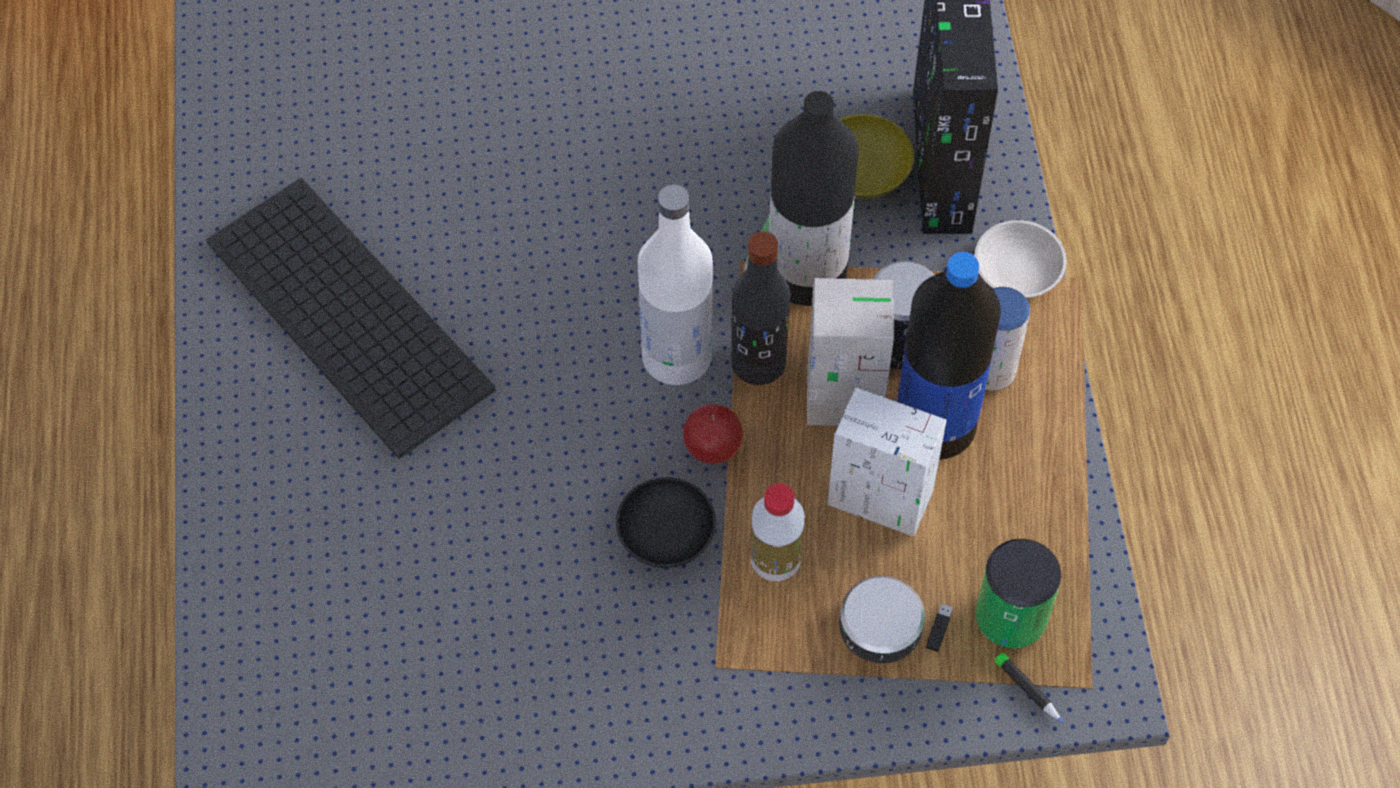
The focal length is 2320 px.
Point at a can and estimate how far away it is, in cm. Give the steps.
Position in the image: (1017, 593)
Edge pixels: (981, 584), (1053, 602)
Span in the image = √((1053 - 981)² + (602 - 584)²) = 74 px
Physical span ≈ 7.1 cm
Distance = focal length · physical span / span in the image = 2320 · 7.1 / 74 = 222.6 cm
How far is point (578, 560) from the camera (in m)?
2.396
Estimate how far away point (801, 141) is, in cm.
232.5
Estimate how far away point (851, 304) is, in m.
2.330
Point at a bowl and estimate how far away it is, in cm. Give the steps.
Position in the image: (1021, 257)
Edge pixels: (977, 244), (1064, 270)
Span in the image = √((1064 - 977)² + (270 - 244)²) = 91 px
Physical span ≈ 9.9 cm
Distance = focal length · physical span / span in the image = 2320 · 9.9 / 91 = 252.4 cm
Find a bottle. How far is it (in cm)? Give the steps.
Position in the image: (813, 196)
Edge pixels: (771, 194), (853, 202)
Span in the image = √((853 - 771)² + (202 - 194)²) = 82 px
Physical span ≈ 8.5 cm
Distance = focal length · physical span / span in the image = 2320 · 8.5 / 82 = 240.5 cm
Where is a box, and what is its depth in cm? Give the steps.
Position in the image: (885, 461)
Edge pixels: (834, 443), (934, 479)
Span in the image = √((934 - 834)² + (479 - 443)²) = 106 px
Physical span ≈ 10.6 cm
Distance = focal length · physical span / span in the image = 2320 · 10.6 / 106 = 232.0 cm
